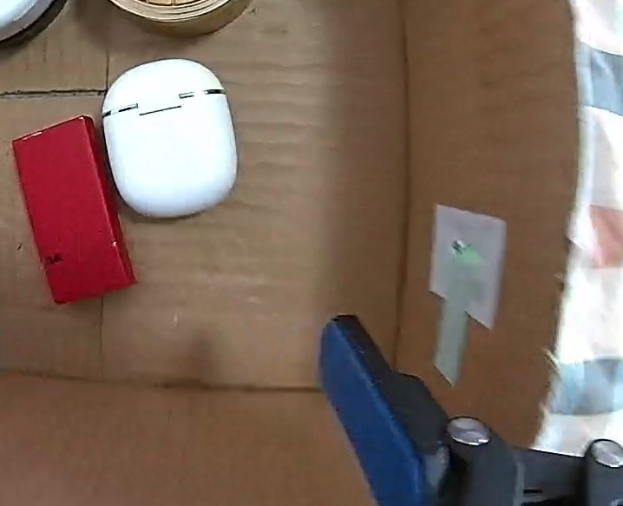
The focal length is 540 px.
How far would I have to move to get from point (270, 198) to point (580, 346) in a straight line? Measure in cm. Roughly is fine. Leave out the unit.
17

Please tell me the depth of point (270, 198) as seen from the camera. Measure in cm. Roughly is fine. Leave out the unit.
20

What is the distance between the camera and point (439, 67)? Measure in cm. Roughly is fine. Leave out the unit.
18

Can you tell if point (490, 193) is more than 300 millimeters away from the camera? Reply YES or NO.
NO

